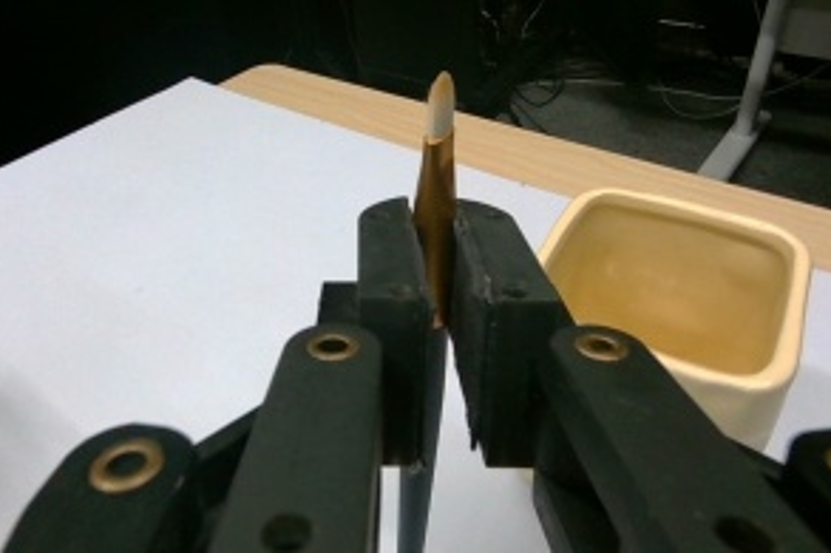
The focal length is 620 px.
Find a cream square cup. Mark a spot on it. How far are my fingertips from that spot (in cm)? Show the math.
Where the fingertips would meet: at (424, 247), depth ~ 11.2 cm
Cream square cup: at (687, 285), depth ~ 24.6 cm
Ahead = object depth - fingertip depth = 24.6 - 11.2 = 13.4 cm
Right of the fingertips ~ 11.6 cm
Down from the fingertips ~ 2.3 cm
Distance = sqrt(ahead**2 + right**2 + down**2) = sqrt(13.4**2 + 11.6**2 + 2.3**2) = 17.9 cm
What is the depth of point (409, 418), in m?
0.079
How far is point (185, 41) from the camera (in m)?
1.528
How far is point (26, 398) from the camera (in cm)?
33.3
